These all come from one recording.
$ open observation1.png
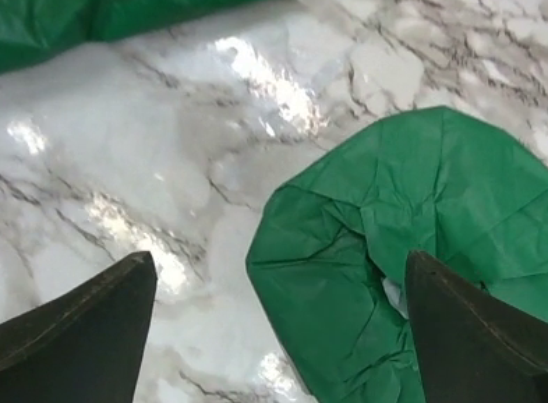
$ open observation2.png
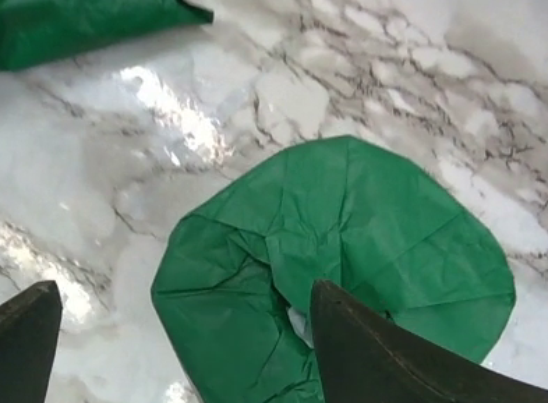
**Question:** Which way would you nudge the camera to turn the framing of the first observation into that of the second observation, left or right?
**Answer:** right

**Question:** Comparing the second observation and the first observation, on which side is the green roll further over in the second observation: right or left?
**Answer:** left

